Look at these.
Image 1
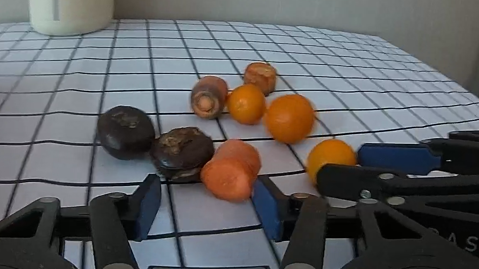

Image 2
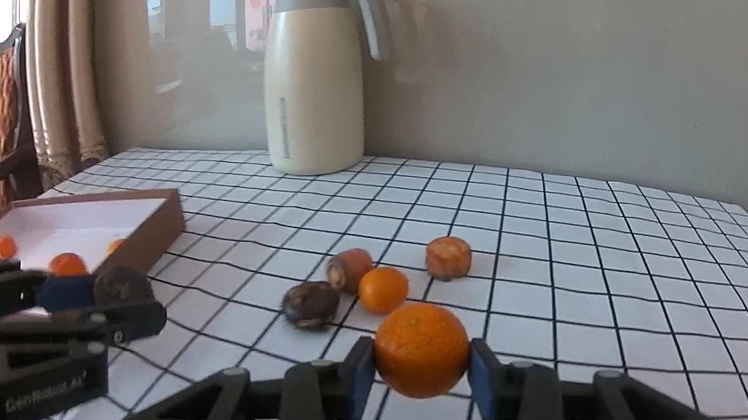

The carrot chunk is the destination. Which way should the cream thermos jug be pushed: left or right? Right.
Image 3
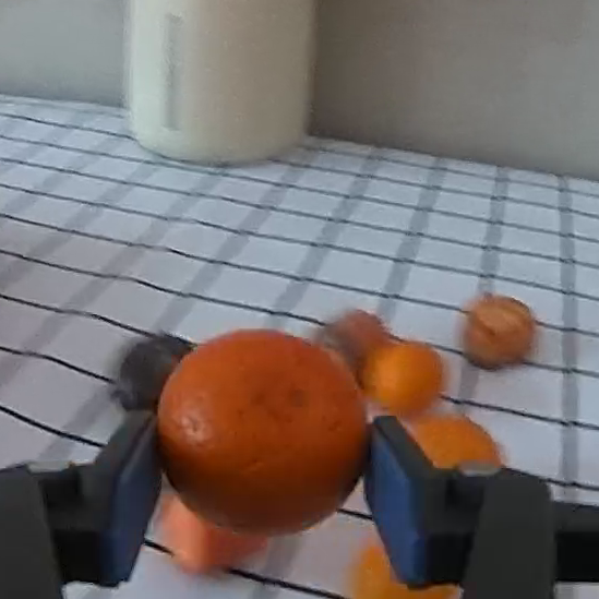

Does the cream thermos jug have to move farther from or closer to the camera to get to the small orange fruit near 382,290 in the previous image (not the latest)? Closer.
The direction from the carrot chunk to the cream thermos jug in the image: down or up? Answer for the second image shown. Up.
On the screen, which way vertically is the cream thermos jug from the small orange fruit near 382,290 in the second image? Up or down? Up.
